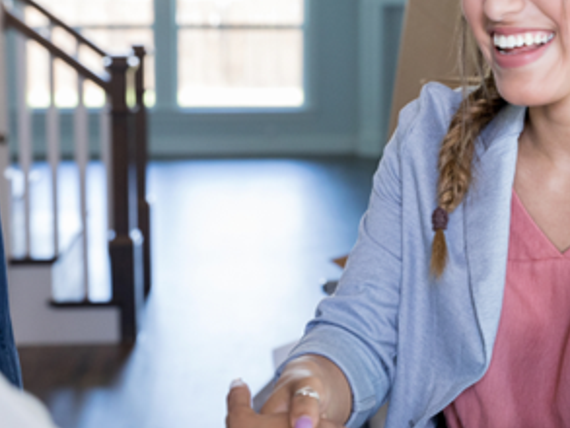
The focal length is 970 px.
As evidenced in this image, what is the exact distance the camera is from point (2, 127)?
157 inches

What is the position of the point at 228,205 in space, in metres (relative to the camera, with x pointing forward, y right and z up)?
(6.07, -0.35, 0.06)

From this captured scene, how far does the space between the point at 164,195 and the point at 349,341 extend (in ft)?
17.1

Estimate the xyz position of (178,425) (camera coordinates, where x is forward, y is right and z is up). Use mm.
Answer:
(3084, -334, -661)

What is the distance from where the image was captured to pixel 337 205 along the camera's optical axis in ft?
19.7

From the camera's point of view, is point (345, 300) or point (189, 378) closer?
point (345, 300)

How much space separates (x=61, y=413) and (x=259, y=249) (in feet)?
6.60

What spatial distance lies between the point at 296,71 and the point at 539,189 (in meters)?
6.84

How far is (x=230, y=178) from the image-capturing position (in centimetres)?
694

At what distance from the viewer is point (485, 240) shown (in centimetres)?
118

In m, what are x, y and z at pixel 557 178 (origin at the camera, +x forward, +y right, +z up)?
(1.22, 0.35, 0.05)

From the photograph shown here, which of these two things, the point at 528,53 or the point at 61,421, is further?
the point at 61,421

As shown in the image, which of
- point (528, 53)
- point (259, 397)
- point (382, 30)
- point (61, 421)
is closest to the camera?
point (528, 53)

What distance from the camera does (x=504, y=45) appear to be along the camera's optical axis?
114 cm

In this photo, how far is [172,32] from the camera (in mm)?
7716

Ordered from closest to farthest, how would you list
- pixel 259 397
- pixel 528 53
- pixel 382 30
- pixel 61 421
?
pixel 528 53
pixel 259 397
pixel 61 421
pixel 382 30

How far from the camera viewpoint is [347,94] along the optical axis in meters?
7.87

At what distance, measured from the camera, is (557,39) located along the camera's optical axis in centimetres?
111

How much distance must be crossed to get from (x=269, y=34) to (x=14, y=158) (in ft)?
7.74

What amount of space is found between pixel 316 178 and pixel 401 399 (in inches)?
223

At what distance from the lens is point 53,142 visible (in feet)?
13.1

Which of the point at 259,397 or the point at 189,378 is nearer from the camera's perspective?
the point at 259,397

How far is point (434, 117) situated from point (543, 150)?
153 millimetres
